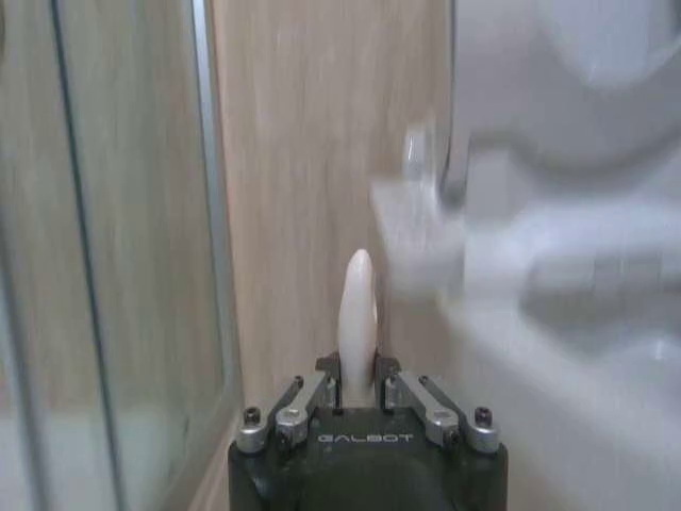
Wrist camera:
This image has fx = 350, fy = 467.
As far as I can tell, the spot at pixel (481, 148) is 16.6 in from the camera.
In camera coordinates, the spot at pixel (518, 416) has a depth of 10.8 in.
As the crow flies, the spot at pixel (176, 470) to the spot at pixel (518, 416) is 22.3 in.
